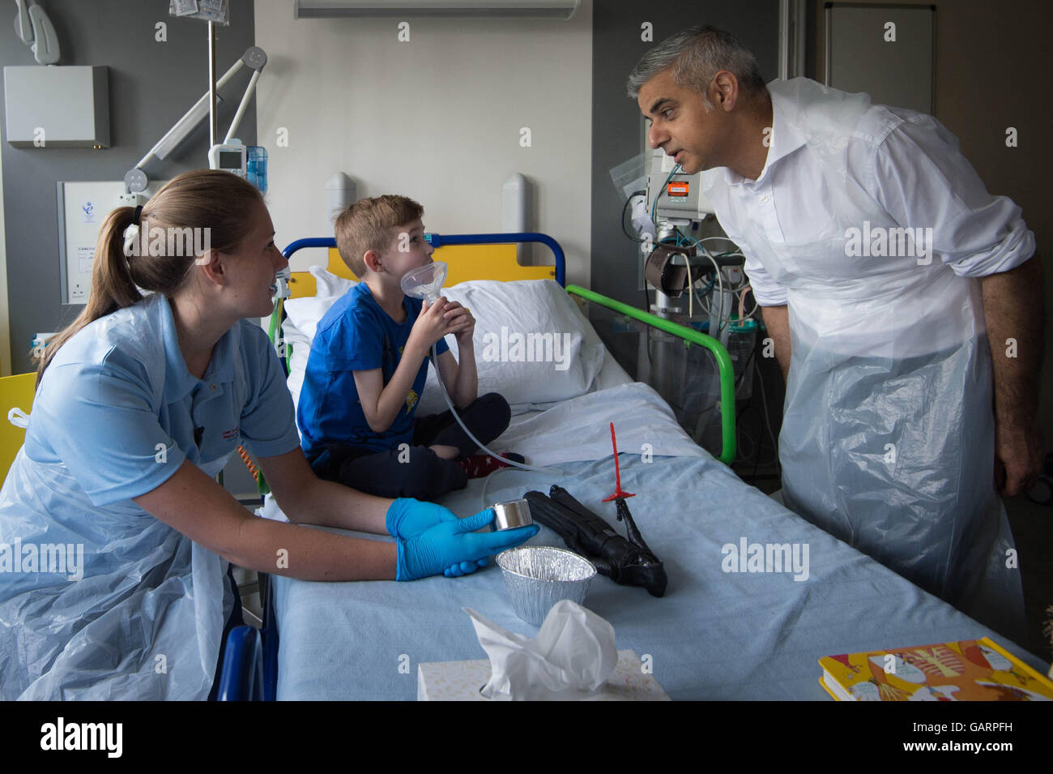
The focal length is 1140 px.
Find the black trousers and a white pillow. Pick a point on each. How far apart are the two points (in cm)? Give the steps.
Black trousers: at (418, 456), depth ~ 174.2 cm
White pillow: at (504, 339), depth ~ 240.7 cm
Difference in the image plane ~ 23.8 cm
Depth difference = 240.7 - 174.2 = 66.5 cm
Total distance = sqrt(difference in the image plane**2 + depth difference**2) = sqrt(23.8**2 + 66.5**2) = 70.6 cm
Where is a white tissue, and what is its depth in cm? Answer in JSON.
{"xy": [547, 655], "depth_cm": 112.2}
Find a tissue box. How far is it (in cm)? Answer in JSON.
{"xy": [478, 676], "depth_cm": 115.0}
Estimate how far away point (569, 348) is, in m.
2.410
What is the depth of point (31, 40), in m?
2.533
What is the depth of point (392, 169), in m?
2.775
